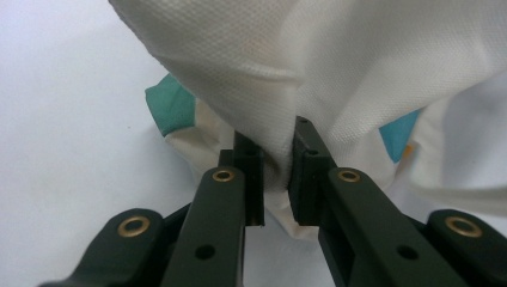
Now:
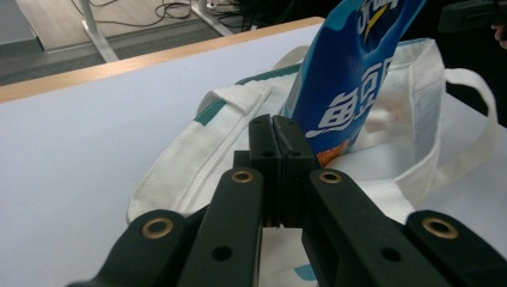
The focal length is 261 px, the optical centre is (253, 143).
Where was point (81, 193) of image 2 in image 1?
[64, 90]
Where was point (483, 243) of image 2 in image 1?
on the gripper
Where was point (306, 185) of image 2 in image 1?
on the gripper
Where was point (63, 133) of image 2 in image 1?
[41, 31]
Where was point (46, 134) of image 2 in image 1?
[18, 32]
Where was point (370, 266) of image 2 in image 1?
on the gripper
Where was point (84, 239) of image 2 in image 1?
[68, 139]
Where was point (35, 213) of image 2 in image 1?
[6, 112]
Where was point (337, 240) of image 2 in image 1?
on the gripper
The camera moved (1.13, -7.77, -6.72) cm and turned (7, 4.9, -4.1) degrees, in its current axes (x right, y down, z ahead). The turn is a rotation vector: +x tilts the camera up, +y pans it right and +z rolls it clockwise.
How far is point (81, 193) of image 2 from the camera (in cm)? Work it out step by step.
Same point in image 1: (64, 90)
Lens distortion: small
Corrected for the turn = (64, 90) rotated by (-7, -4.9, 4.1) degrees = (36, 105)
Disparity in y = 105 − 193 = -88 px
Pixels from centre = 105 − 143 = -38 px
Depth = (focal length × move down − pixels from centre × move ahead) / disparity = (261 × (-7.77) − (-38) × (-6.72)) / (-88) = (-2027.97 − 255.36) / (-88) = -2283.33 / (-88) = 25.9 cm
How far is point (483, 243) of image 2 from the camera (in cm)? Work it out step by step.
Same point in image 1: it moves with the camera, so can't triangulate
Depth by eye ≈ 5.5 cm
